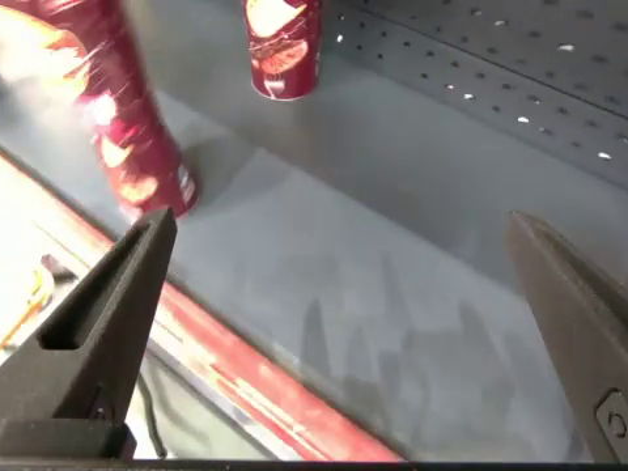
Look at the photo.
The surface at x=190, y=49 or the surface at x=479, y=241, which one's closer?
The surface at x=479, y=241.
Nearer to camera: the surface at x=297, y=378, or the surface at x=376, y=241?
The surface at x=297, y=378.
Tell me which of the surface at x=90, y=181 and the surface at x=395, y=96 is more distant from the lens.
The surface at x=395, y=96.
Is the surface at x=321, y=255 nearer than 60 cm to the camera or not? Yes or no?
Yes.
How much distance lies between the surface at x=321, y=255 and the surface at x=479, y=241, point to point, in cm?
Approx. 13.9 cm.
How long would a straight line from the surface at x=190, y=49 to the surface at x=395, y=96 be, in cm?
Approx. 24.2 cm.
